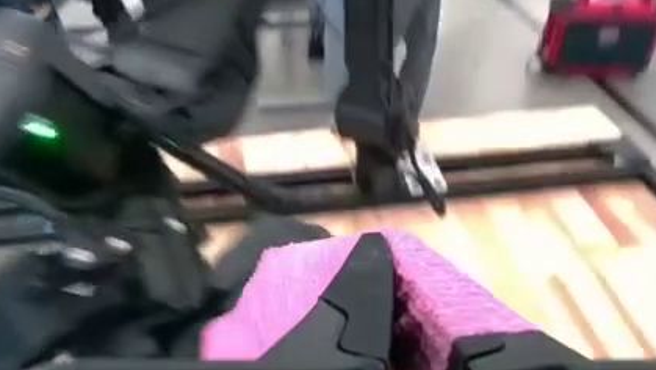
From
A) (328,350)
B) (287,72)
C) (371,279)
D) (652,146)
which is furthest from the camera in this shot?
(287,72)

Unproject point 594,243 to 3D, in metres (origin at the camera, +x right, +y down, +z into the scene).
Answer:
(0.317, 0.070, 0.594)

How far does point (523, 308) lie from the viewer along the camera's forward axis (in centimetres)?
52.9

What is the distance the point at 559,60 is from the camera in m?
2.44

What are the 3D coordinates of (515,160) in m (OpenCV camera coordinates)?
(0.265, -0.034, 0.706)

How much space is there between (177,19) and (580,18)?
2.47 metres

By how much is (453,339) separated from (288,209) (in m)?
0.58

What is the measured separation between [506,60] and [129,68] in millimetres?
2694

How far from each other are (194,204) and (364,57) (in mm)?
295

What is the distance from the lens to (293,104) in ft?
8.04

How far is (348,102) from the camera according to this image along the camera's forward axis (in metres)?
0.55

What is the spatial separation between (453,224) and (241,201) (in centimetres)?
26.8

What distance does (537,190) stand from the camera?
2.202 feet

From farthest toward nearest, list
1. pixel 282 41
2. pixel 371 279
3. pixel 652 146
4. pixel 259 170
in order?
pixel 282 41, pixel 652 146, pixel 259 170, pixel 371 279

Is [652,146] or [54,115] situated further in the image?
[652,146]

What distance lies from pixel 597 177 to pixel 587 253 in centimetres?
14.5

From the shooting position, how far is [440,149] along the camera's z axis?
0.74m

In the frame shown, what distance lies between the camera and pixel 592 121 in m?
0.78

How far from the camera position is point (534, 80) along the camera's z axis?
8.220 ft

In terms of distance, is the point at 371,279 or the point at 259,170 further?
the point at 259,170

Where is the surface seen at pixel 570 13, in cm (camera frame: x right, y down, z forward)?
(112.4, -79.4, 229.3)

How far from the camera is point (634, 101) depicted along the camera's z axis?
7.682 ft

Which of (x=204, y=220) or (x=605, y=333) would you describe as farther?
(x=204, y=220)
